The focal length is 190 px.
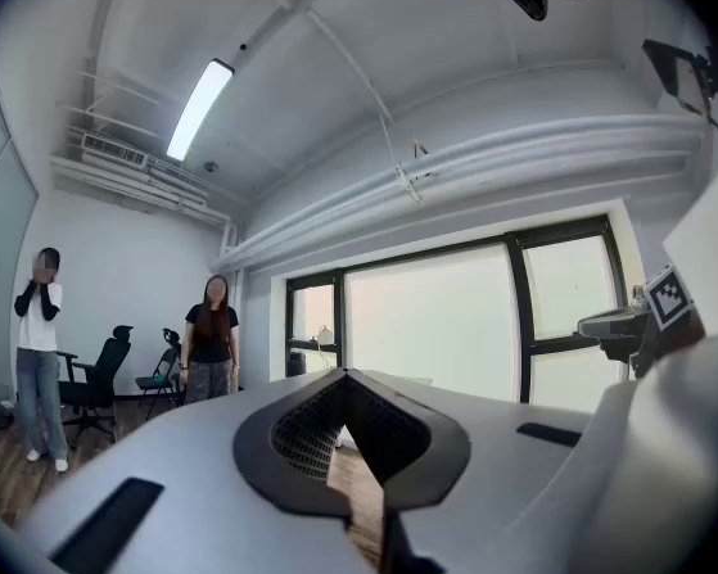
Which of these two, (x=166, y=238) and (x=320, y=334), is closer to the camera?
(x=320, y=334)

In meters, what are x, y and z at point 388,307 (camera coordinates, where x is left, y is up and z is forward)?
(-0.292, -0.205, 1.914)

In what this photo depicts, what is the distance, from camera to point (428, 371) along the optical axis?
5.396 feet

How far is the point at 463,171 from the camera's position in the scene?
1024 millimetres

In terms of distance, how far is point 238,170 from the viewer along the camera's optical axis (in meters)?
2.14

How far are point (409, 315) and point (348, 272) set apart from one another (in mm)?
823

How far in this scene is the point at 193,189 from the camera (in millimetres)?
1953

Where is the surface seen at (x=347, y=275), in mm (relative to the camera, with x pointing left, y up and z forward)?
(132, 132, 2210)

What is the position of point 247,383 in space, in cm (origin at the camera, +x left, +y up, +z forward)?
(167.6, -150.8, 254.7)

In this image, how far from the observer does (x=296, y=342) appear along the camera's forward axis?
8.090 feet

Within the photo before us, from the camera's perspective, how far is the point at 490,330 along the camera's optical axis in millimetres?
1423

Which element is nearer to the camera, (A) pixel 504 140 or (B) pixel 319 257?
(A) pixel 504 140

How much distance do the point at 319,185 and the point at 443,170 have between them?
1390 mm

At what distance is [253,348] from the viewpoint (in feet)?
8.24

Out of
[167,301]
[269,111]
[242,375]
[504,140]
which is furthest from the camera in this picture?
[242,375]

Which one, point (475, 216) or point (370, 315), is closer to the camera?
point (475, 216)

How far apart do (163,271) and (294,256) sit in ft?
6.56

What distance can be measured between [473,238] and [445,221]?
314mm

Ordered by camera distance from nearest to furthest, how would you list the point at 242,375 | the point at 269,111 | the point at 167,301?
the point at 269,111
the point at 167,301
the point at 242,375

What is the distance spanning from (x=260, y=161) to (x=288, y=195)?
63.9 centimetres

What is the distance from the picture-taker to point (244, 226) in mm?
2845

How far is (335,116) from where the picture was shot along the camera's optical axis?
1.61m

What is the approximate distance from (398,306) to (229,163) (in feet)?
9.23
